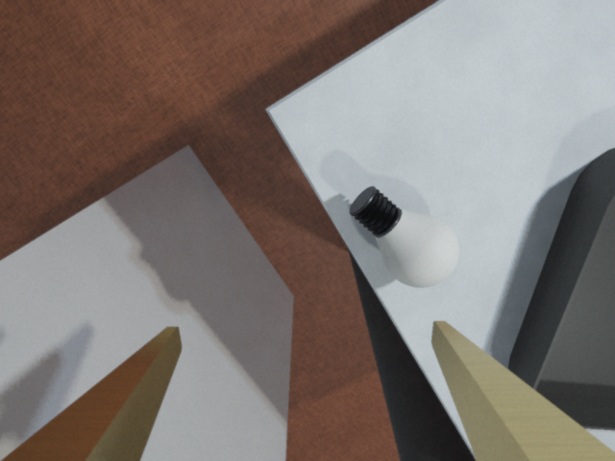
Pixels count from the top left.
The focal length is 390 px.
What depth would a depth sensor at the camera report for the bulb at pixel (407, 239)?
10.0 inches
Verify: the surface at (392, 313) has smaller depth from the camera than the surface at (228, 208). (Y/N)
Y
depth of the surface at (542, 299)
12.2 inches
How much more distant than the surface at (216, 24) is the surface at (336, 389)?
16.4 inches
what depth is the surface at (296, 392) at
52.6 inches
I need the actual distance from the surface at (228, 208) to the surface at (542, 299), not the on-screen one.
33.5 inches
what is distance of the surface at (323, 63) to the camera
37.3 inches
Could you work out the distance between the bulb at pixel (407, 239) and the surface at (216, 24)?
34.1 inches
